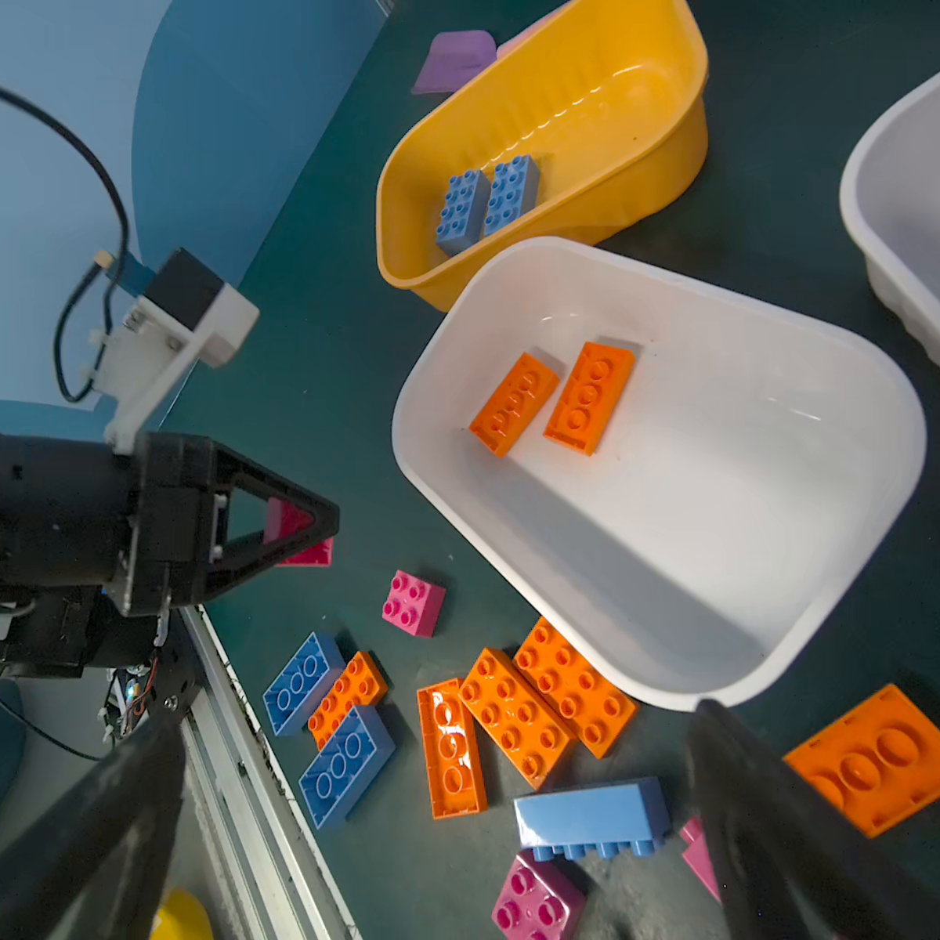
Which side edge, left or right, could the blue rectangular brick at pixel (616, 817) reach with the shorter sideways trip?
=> right
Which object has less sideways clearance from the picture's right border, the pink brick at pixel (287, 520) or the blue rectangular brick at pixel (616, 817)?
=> the blue rectangular brick
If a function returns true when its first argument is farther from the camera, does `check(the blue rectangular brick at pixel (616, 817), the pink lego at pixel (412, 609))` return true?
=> no
